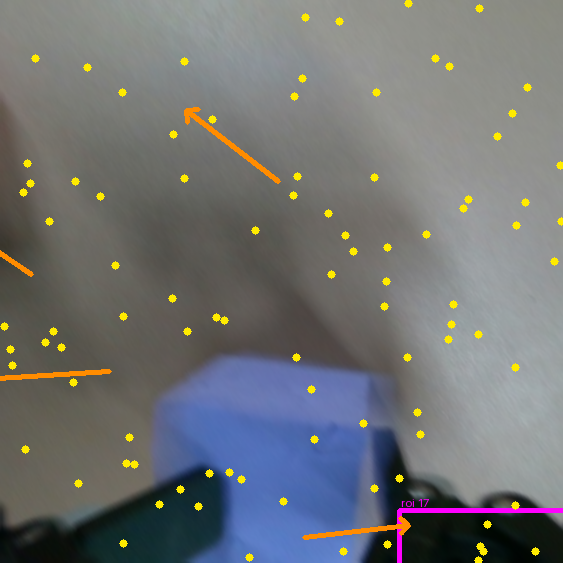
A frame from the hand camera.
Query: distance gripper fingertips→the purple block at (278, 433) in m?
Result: Approximately 0.05 m.
